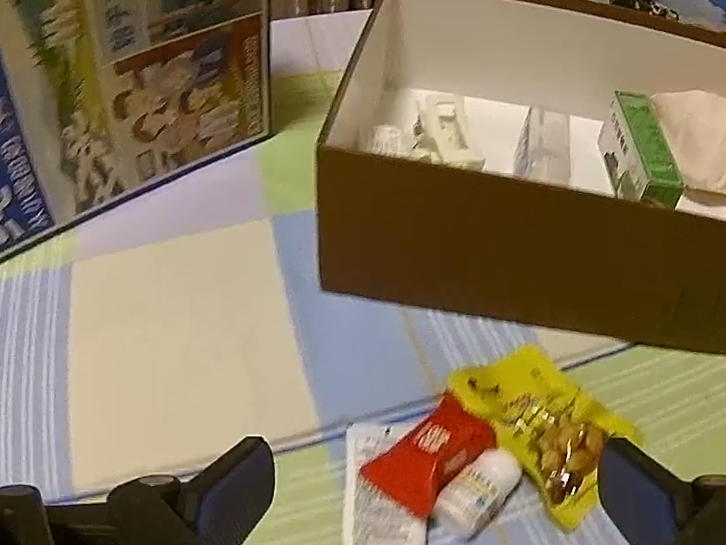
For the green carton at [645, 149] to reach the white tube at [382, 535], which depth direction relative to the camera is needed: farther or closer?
Closer.
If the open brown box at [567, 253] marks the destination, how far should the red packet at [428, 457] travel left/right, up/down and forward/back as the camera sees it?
8 cm right / 10 cm up / 4 cm forward.
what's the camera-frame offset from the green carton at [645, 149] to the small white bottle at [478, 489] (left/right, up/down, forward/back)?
14 cm left / 21 cm down / 14 cm back.
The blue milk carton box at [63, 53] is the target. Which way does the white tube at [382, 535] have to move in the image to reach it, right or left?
Left.
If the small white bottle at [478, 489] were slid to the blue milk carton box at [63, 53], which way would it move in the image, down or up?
Up.
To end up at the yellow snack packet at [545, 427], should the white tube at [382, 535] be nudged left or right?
Right.
